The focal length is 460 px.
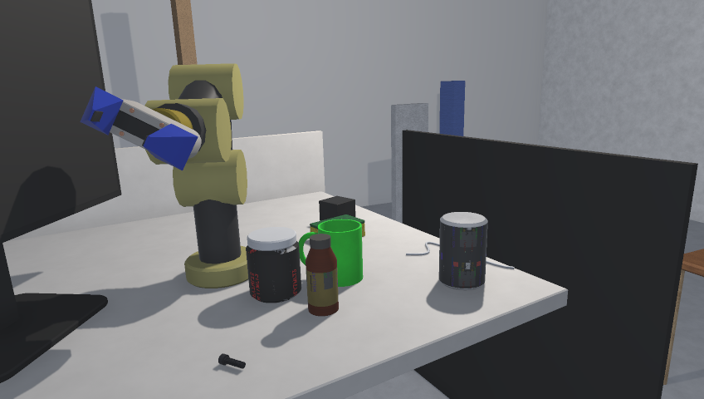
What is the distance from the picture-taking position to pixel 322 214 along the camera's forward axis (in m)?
1.070

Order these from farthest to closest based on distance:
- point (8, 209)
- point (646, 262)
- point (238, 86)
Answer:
point (646, 262), point (238, 86), point (8, 209)

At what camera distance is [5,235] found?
2.042ft

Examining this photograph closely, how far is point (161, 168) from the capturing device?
1.170 m

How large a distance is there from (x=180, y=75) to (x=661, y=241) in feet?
3.062

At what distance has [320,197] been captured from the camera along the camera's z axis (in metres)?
1.348

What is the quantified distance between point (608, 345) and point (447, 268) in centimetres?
56.1

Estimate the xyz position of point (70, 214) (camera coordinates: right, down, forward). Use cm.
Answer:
(-45.5, 2.4, 74.5)

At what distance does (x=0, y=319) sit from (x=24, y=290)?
0.166 meters

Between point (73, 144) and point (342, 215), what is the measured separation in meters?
0.528

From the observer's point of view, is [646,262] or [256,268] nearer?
[256,268]

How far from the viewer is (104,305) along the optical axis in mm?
702

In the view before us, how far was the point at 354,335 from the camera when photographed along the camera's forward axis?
1.993 feet

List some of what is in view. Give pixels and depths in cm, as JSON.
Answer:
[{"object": "bolt", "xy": [231, 362], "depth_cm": 54.3}, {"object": "bottle", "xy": [321, 277], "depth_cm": 64.5}, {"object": "can", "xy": [462, 250], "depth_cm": 70.8}, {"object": "cube", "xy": [336, 207], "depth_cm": 103.1}]

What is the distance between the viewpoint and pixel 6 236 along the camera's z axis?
62.4 centimetres

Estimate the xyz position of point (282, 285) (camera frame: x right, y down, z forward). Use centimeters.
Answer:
(-10.5, 13.0, 69.4)

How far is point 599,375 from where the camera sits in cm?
105.8

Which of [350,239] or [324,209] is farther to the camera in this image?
[324,209]
